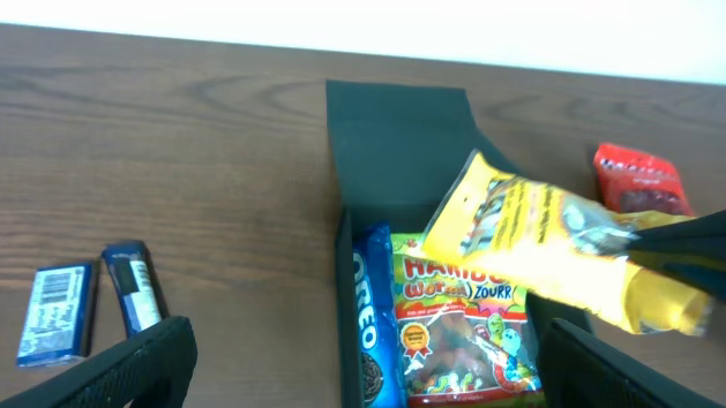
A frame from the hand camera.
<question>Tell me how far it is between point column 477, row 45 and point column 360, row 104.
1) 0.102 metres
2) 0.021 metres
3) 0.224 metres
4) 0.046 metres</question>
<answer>3</answer>
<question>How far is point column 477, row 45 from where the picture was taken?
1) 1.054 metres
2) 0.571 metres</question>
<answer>2</answer>
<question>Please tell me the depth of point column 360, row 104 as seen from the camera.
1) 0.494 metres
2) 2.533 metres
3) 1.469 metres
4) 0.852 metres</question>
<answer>1</answer>
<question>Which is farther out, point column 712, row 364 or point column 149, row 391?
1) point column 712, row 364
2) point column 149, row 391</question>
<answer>1</answer>
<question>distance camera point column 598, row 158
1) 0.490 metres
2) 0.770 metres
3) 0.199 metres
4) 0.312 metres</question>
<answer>1</answer>
